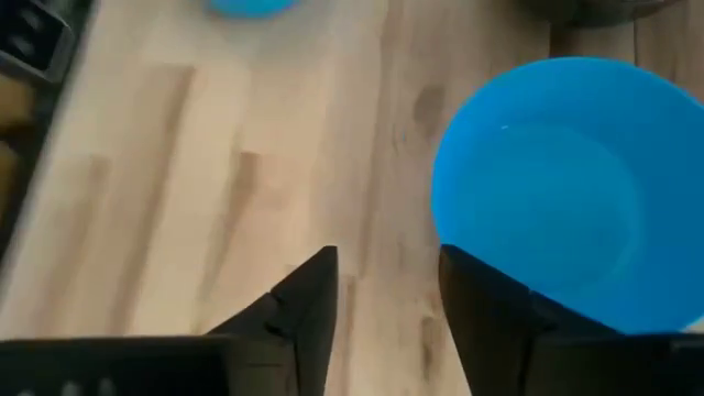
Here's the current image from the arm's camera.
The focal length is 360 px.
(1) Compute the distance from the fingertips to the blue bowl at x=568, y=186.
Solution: 12.5 centimeters
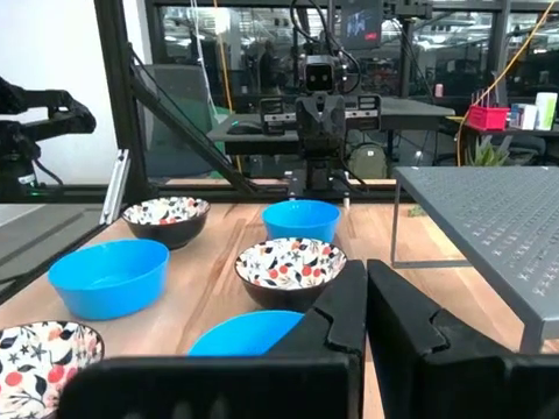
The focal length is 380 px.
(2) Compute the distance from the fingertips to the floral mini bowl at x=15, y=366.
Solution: 32.3 centimeters
